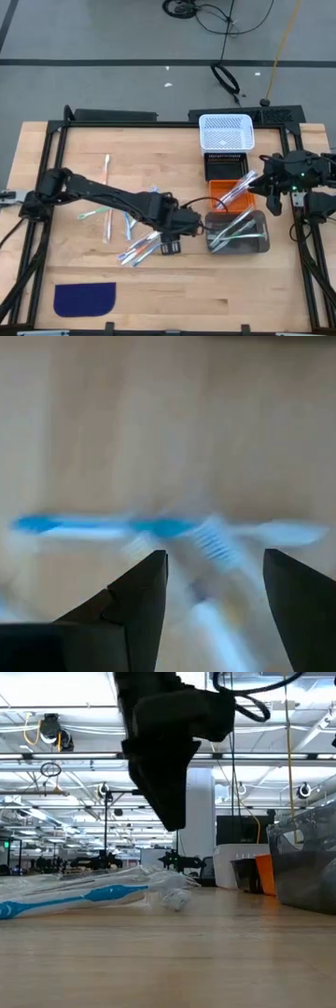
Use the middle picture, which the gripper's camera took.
How far must the arm move sideways so the gripper is aligned with the blue-and-white toothbrush seen at x=164, y=528? [cm]

2.3 centimetres left to line up with the blue-and-white toothbrush seen at x=164, y=528.

Along the line the hand is pointing, how far ahead of the fingertips does the blue-and-white toothbrush seen at x=164, y=528 lie? [cm]

Roughly 7.4 centimetres.

